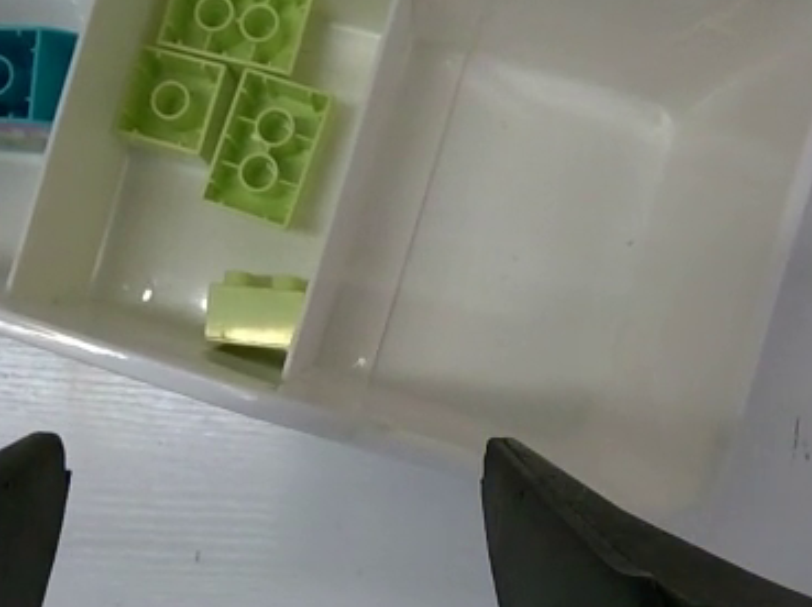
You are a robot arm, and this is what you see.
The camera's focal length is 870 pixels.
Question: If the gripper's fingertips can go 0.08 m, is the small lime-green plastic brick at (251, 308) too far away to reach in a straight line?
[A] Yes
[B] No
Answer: [A] Yes

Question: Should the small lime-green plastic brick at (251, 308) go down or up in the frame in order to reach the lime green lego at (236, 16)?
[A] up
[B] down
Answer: [A] up

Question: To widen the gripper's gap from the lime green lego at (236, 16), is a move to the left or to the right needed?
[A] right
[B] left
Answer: [A] right

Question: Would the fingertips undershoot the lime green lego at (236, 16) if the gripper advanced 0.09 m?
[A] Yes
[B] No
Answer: [A] Yes

